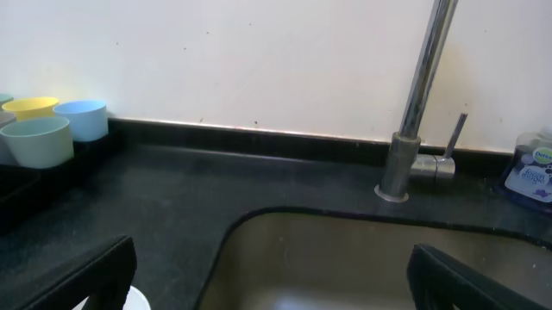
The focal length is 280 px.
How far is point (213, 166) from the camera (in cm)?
46.9
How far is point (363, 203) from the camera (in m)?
0.387
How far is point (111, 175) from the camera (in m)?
0.435
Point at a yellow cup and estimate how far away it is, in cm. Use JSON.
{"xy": [29, 108], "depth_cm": 47.5}
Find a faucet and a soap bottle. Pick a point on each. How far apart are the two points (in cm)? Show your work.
Faucet: pixel (407, 164), depth ≈ 37.0 cm
Soap bottle: pixel (526, 182), depth ≈ 39.8 cm
Difference in the image plane ≈ 18.5 cm
Depth difference = 39.8 − 37.0 = 2.8 cm
Distance = √(difference in the image plane² + depth difference²) = √(18.5² + 2.8²) = 18.7 cm
